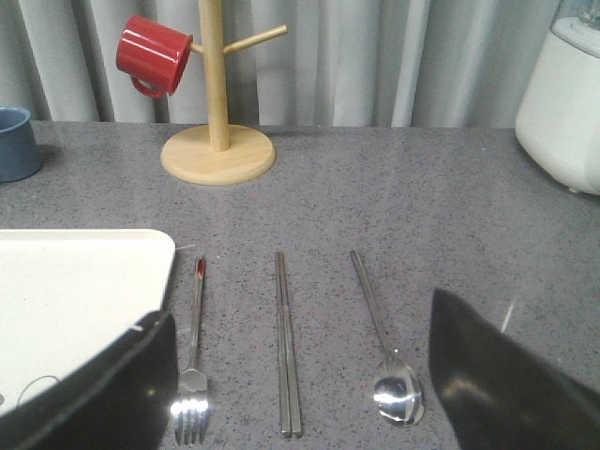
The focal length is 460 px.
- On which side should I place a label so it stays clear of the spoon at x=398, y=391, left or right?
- Left.
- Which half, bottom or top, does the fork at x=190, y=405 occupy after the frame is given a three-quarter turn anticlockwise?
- Top.
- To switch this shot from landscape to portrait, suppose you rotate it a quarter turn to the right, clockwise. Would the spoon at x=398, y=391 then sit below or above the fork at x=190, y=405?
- Below.
